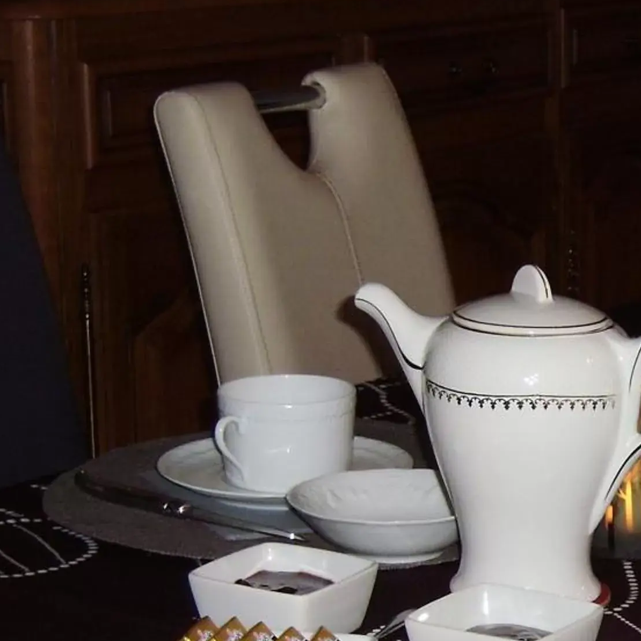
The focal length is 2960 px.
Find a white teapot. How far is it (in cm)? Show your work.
Pixel: (531, 423)
Endpoints: (499, 294), (579, 597)
Span in pixels = √((579 - 499)² + (597 - 294)²) = 313 px
True span ≈ 20.0 cm
Distance from the camera = focal length · true span / span in pixels = 2960 · 20.0 / 313 = 189.1 cm
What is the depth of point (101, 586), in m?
1.959
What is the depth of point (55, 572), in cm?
198.5
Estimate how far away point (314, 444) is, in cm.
209.4
